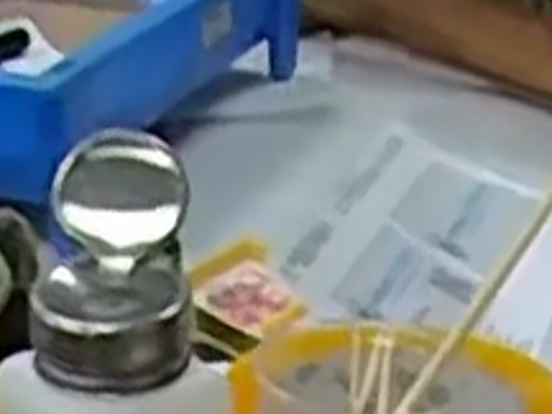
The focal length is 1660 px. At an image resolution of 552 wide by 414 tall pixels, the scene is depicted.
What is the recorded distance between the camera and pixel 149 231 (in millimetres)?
409

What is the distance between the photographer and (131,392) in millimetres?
396

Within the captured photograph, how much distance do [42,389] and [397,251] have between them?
24.9 cm

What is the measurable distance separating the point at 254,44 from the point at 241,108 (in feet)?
0.167

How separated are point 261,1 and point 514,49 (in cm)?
13.0

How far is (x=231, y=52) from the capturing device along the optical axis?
882 mm

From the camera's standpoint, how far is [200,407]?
1.352ft

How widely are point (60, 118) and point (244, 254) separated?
0.093 metres

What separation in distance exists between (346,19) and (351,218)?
12.10 inches

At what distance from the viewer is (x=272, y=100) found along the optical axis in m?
0.860

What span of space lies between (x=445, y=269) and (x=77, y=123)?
6.28 inches

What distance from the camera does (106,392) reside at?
39.6cm

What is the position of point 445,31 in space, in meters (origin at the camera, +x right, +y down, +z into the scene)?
(0.087, -0.090, 0.863)

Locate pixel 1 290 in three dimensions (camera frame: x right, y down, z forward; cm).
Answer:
(-9.0, 2.7, 54.4)

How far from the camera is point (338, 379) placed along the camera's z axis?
20.50 inches

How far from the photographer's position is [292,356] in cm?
51.6

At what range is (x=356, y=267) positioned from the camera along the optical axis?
1.982 ft

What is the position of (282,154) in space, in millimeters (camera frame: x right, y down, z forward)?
(3, -25, 791)
